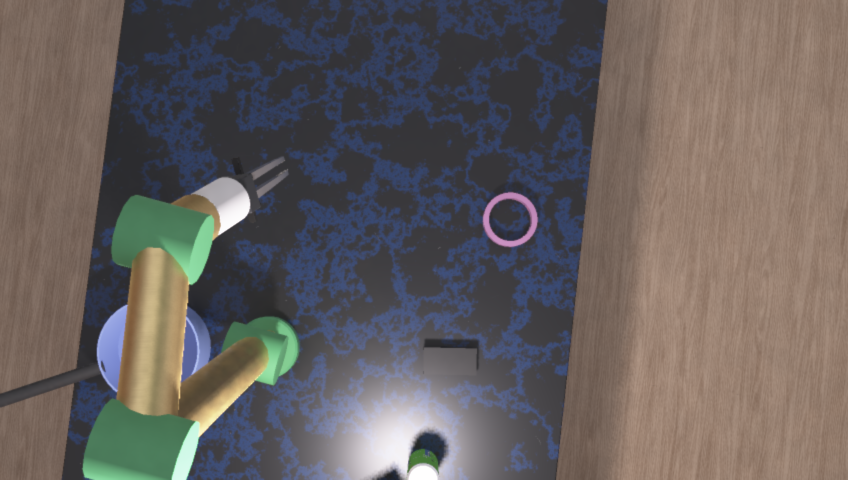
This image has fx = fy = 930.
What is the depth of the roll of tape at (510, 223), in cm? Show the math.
Real span ~ 9.5 cm
Edge pixels: (510, 193), (510, 246)
Span in the image = 246 - 193 = 53 px
Depth = focal length * real span / span in the image = 930 * 9.5 / 53 = 166.7 cm
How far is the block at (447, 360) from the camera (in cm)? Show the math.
Real span ~ 9.2 cm
Edge pixels: (423, 360), (476, 360)
Span in the image = 476 - 423 = 53 px
Depth = focal length * real span / span in the image = 930 * 9.2 / 53 = 161.4 cm
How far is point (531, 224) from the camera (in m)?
1.62
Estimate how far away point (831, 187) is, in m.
2.28
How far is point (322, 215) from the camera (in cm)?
164.5
